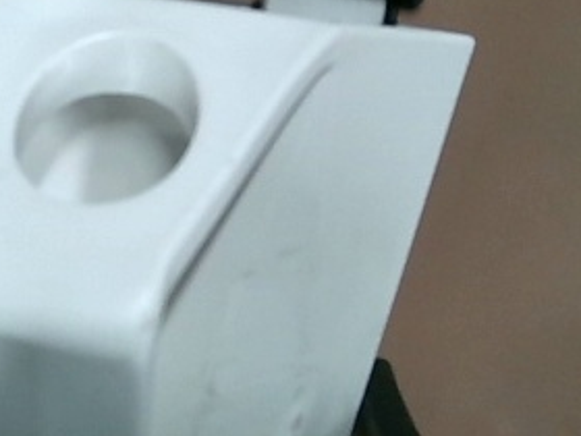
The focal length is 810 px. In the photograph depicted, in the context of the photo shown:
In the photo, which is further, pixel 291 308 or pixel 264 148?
pixel 291 308

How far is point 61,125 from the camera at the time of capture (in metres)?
0.112

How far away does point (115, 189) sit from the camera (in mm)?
111

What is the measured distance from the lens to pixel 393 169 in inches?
5.46

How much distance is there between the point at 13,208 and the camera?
0.335ft

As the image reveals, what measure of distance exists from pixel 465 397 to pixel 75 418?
56.0 centimetres

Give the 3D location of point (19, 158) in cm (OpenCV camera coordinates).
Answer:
(-3.7, -0.8, 10.6)

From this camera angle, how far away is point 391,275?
15.0cm

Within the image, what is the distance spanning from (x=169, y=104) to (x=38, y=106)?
19 millimetres

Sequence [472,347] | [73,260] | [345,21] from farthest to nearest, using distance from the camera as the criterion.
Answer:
[472,347], [345,21], [73,260]

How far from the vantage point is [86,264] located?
101mm

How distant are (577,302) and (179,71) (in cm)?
60.1

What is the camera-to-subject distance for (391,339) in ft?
2.016

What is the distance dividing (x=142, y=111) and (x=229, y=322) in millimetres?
35

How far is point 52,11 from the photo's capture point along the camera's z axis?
0.368 ft

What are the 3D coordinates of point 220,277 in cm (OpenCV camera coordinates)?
(-1.0, 0.8, 11.9)

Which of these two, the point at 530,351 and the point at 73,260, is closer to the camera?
the point at 73,260

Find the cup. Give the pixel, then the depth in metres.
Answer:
(158, 293), 0.103 metres
